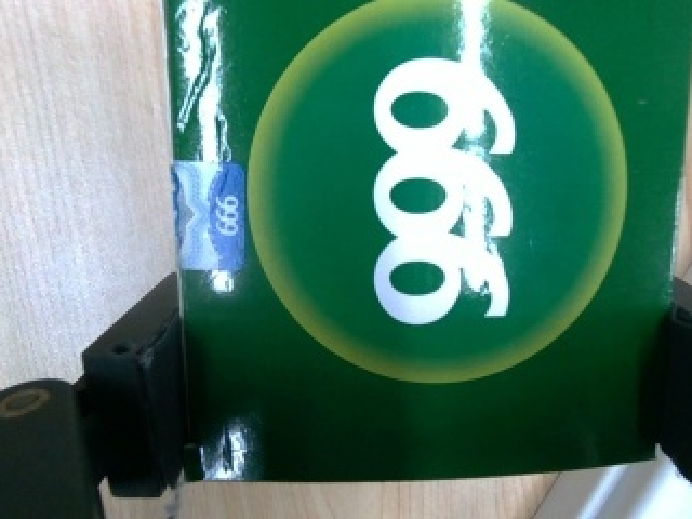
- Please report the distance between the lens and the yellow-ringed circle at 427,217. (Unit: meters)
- It's roughly 0.057 m from the lens.
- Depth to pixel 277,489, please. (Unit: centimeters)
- Roughly 15.4 cm from the viewpoint.
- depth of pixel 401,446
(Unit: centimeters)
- About 6.3 cm from the camera.
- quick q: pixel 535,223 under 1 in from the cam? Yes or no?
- No.
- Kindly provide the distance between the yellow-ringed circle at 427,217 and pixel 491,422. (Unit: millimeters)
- The distance is about 29 mm.
